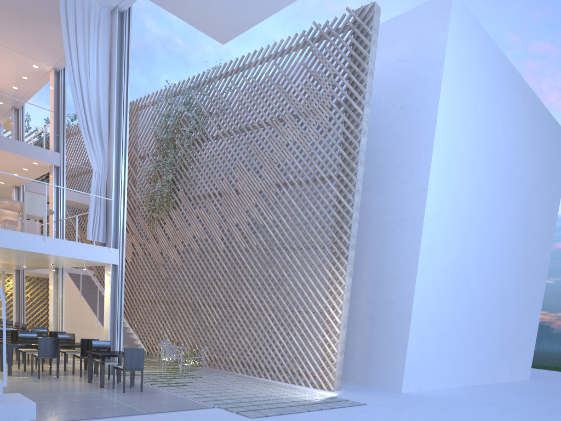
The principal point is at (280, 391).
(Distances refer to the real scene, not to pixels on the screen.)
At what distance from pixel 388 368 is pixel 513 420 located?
178 centimetres

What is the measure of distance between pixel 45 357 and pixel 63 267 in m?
2.19

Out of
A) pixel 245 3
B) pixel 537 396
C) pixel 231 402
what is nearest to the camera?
pixel 231 402

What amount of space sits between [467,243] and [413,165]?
1.47m

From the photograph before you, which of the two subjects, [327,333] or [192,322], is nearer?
[327,333]

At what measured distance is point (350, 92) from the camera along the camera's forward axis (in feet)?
16.3

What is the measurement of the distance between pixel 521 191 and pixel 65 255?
22.9 ft

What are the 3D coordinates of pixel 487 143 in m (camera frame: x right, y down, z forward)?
(2.88, -3.45, 6.27)

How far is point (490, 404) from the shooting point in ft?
17.8

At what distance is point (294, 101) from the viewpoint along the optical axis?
215 inches

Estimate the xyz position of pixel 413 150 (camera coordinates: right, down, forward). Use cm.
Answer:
(163, -296, 552)

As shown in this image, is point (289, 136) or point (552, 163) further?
point (552, 163)

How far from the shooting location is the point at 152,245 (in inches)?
290

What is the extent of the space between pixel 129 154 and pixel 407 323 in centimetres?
559

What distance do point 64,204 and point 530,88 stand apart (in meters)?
7.13

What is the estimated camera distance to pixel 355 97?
16.3 ft

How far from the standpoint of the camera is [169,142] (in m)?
6.94

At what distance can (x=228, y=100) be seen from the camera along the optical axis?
615cm

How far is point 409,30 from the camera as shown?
216 inches

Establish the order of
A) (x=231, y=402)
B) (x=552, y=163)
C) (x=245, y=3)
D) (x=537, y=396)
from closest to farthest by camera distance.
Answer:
(x=231, y=402) → (x=245, y=3) → (x=537, y=396) → (x=552, y=163)

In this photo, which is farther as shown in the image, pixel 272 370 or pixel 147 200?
pixel 147 200

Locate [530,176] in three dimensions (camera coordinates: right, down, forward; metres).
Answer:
(4.17, -3.59, 7.51)

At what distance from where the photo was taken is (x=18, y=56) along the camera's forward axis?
5.62 metres
